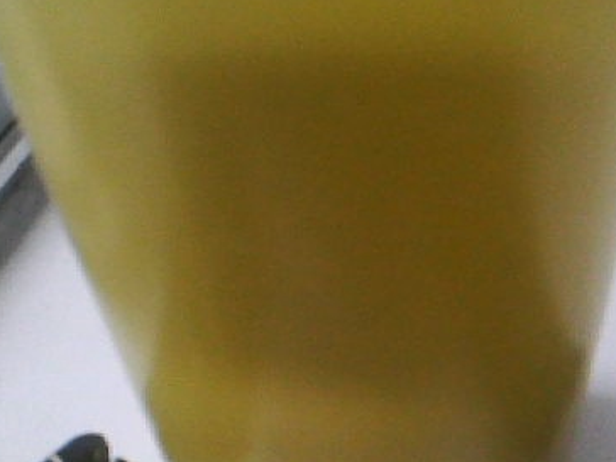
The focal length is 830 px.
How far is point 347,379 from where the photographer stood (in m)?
0.08

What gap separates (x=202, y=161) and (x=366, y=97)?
0.01 metres

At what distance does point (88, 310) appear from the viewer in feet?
0.67

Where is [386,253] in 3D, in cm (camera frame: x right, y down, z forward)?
(0.6, 0.2, 6.8)

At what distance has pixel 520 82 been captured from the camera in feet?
0.20

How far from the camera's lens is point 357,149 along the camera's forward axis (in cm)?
6.1

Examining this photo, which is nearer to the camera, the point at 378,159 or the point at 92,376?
the point at 378,159

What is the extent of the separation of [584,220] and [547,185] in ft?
0.03

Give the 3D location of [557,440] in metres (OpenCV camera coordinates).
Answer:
(0.034, 0.028, 0.110)

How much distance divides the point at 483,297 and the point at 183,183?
0.096 ft

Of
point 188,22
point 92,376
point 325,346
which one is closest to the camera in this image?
point 188,22

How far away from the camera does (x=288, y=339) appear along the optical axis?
75 mm

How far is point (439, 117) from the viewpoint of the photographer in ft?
0.20

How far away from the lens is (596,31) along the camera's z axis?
0.06m

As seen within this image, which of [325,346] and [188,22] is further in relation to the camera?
[325,346]

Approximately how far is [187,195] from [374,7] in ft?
0.07

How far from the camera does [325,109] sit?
0.06m

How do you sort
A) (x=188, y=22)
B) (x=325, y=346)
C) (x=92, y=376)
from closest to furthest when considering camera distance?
(x=188, y=22) < (x=325, y=346) < (x=92, y=376)

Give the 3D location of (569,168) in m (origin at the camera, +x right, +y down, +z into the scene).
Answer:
(0.022, -0.005, 0.070)

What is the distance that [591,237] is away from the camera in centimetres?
8.2

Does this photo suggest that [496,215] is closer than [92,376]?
Yes

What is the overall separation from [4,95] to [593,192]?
18.2cm
